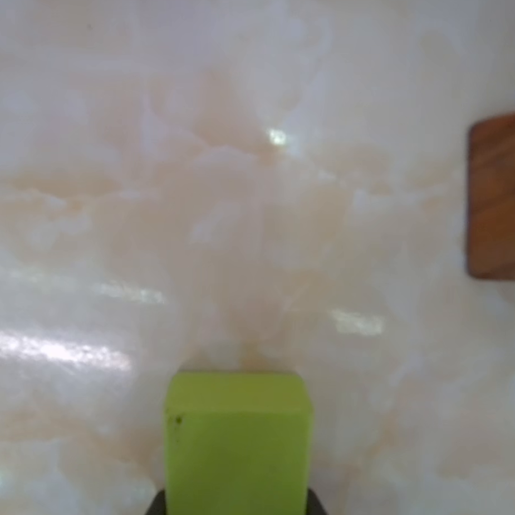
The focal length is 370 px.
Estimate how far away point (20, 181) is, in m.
0.076
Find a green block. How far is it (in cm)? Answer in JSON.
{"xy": [237, 417], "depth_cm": 7.3}
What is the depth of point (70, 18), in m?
0.069
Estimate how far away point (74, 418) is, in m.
0.091
